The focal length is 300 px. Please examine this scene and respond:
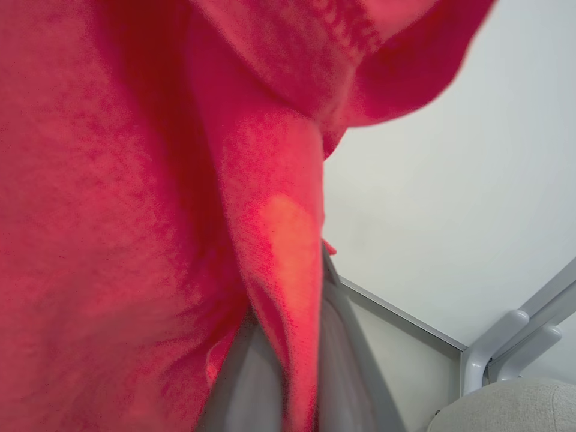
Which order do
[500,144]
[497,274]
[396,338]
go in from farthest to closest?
[396,338]
[497,274]
[500,144]

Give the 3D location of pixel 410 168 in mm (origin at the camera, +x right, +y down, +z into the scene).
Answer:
(241, -93, 580)

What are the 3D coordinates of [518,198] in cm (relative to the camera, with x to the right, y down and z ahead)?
(41.3, -3.2, 51.2)

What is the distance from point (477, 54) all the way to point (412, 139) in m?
0.157

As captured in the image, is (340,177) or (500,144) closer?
(500,144)

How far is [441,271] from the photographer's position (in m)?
0.629

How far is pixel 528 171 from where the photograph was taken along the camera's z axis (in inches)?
19.31

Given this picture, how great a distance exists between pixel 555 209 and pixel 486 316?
0.269 metres

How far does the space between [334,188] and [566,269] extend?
470 millimetres

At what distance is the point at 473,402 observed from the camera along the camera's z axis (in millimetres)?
407

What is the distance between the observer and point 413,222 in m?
0.617

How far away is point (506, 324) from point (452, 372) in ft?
0.647

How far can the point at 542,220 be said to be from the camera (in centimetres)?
50.7

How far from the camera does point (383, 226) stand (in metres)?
0.651

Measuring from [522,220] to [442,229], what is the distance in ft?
0.445

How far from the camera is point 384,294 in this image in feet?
2.368

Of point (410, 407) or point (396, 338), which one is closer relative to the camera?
point (410, 407)

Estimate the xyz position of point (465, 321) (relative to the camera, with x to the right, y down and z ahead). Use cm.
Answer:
(41.2, 24.5, 64.9)

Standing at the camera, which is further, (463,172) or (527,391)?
(463,172)

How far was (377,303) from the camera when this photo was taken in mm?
741

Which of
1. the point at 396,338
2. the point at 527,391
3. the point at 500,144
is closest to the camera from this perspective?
the point at 527,391

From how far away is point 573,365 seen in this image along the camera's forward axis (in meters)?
0.569

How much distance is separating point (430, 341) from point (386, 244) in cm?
33.1
